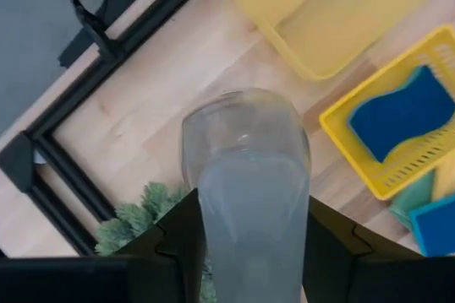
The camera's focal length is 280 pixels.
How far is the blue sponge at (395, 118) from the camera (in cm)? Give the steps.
Actual size ~ 10.4 cm
Opposite edges: (362, 141), (443, 87)
Apparent size = sqrt((443 - 362)**2 + (141 - 87)**2) = 97 px
Depth = focal length * actual size / apparent size = 280 * 10.4 / 97 = 30.0 cm
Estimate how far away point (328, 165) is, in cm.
34.4
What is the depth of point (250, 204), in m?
0.082
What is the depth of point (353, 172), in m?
0.342
